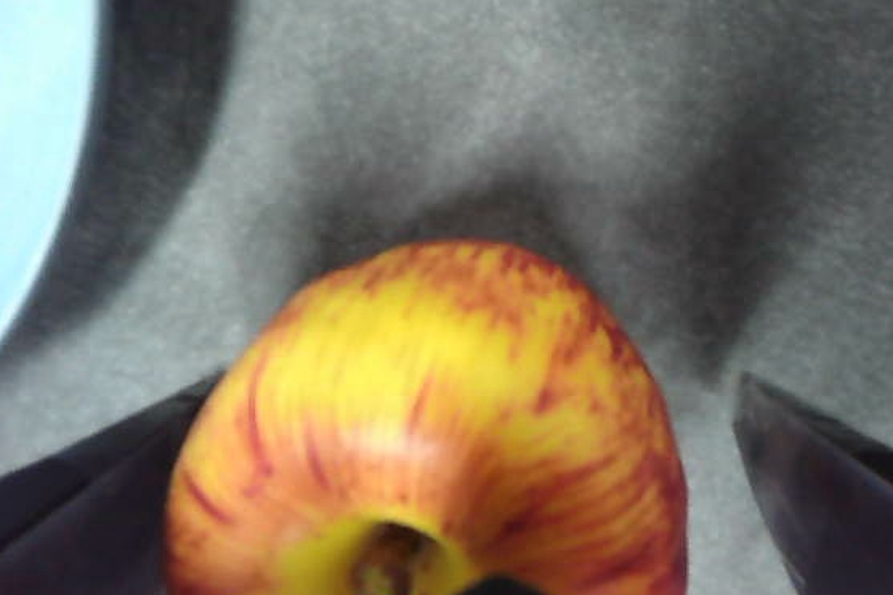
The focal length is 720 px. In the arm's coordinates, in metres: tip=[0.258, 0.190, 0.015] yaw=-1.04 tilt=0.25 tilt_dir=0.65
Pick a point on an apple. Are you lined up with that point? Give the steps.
Apple: pixel (444, 422)
Where the gripper would land: (486, 392)
Error right in the picture ≈ -0.003 m
Error up in the picture ≈ 0.015 m (measured in the arm's xy plane; from this camera angle, the point appears below the landing spot)
Picture right, in the arm's axes = (cos(yaw), sin(yaw)) = (cos(-1.04), sin(-1.04)) = (0.506, -0.862)
Picture up, in the arm's axes = (-sin(yaw), cos(yaw)) = (0.862, 0.506)
Move = error right × picture right + error up × picture up = -0.003 × (0.506, -0.862) + 0.015 × (0.862, 0.506) = (0.011, 0.010) m
Goal = tip + move = (0.258, 0.190) + (0.011, 0.010) = (0.269, 0.200) m
Distance to move = √(0.011² + 0.010²) = 0.015 m
Lined up (within 0.02 m)? 0.015 < 0.02, so yes
